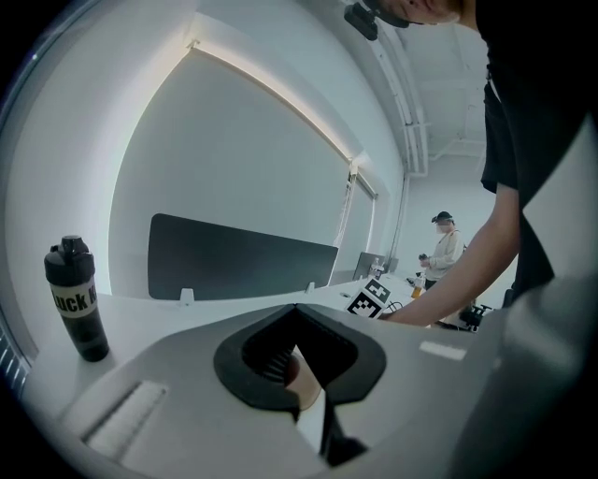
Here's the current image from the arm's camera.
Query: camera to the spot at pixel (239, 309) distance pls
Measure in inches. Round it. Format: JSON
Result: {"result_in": 16}
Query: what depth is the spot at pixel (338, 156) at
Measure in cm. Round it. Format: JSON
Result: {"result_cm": 97}
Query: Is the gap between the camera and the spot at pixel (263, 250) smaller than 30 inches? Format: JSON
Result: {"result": true}
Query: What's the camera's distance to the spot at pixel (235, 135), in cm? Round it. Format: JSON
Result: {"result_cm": 49}
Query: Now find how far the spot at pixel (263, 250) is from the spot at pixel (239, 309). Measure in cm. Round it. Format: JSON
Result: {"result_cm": 21}
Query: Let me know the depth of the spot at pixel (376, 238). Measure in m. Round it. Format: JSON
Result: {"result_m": 1.67}
